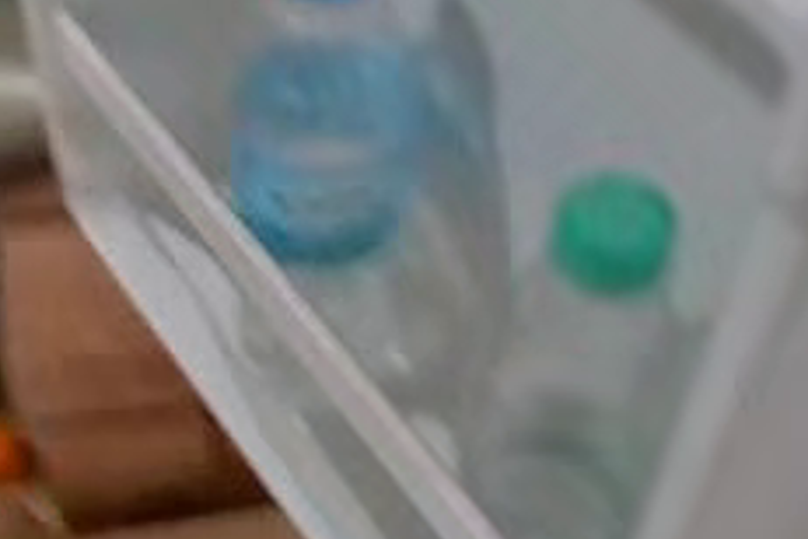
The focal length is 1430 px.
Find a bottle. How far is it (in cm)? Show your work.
Location: (330, 106)
Endpoints: (233, 170), (420, 148)
Apparent span = sqrt((420 - 233)**2 + (170 - 148)**2) = 188 px
Actual span ~ 5.8 cm
Distance from the camera = focal length * actual span / apparent span = 1430 * 5.8 / 188 = 44.1 cm
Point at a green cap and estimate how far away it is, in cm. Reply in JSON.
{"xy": [631, 218], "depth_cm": 37.9}
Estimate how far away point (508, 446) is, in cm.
43.7
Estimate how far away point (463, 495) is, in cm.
39.5
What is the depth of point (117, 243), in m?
0.591
